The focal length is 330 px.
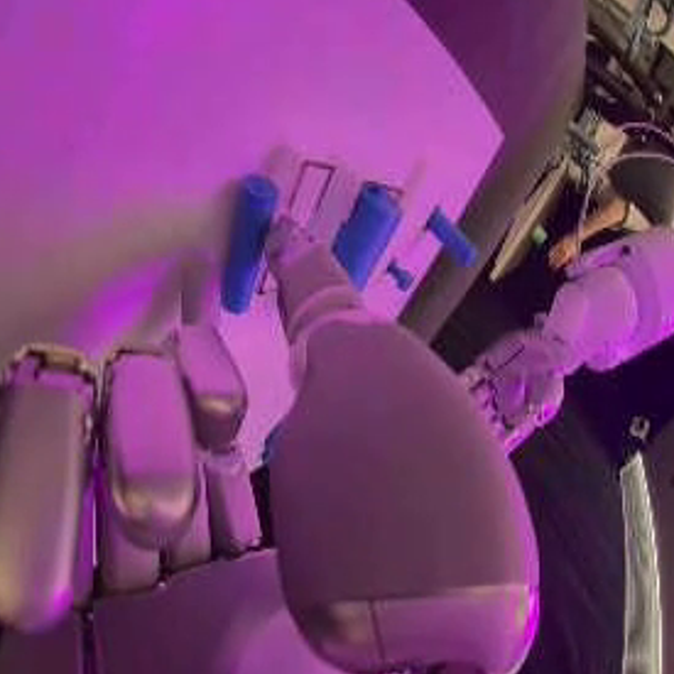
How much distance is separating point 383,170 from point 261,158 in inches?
3.53

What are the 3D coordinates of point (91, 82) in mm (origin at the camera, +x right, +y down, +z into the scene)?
(-59, -54, 59)

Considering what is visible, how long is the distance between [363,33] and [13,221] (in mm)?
137

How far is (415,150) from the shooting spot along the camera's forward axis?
19.9cm

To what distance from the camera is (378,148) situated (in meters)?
0.170

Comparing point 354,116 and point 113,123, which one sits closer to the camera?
point 113,123

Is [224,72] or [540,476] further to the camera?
[540,476]

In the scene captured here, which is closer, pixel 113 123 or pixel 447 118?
pixel 113 123

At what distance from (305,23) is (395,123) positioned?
83 mm

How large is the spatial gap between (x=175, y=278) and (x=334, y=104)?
8.9 cm

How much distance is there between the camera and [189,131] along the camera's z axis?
9.0 centimetres

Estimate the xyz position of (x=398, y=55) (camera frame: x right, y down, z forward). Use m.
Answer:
(0.034, -0.106, 0.138)

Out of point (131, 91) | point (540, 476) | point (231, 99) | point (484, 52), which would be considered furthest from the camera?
point (540, 476)

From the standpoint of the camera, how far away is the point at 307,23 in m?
0.097

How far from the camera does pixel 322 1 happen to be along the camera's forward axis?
95 mm

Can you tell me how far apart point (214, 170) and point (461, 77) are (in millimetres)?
174

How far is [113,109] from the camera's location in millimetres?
68

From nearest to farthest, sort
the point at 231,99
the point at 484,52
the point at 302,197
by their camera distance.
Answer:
1. the point at 231,99
2. the point at 302,197
3. the point at 484,52

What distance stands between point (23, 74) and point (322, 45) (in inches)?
3.88

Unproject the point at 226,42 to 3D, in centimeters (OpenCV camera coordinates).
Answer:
(-2.9, -7.2, 8.2)

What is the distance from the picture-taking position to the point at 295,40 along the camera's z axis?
0.322 ft

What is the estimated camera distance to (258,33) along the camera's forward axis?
0.087 meters

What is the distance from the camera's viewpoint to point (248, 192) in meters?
0.113
